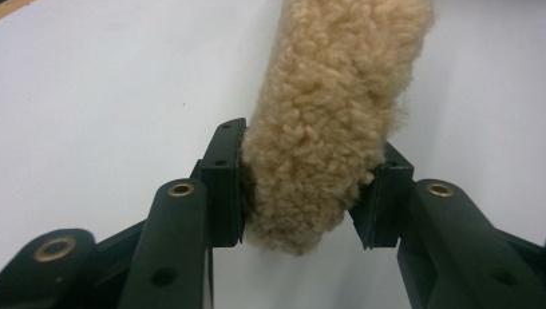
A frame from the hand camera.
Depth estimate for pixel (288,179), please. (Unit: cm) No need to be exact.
8 cm.
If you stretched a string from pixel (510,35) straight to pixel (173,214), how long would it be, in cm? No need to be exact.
30 cm.
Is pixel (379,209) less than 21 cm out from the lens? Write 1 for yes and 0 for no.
1
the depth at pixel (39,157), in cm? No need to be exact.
19 cm.
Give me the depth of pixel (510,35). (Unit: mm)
236 mm.
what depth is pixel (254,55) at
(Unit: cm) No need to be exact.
24 cm.
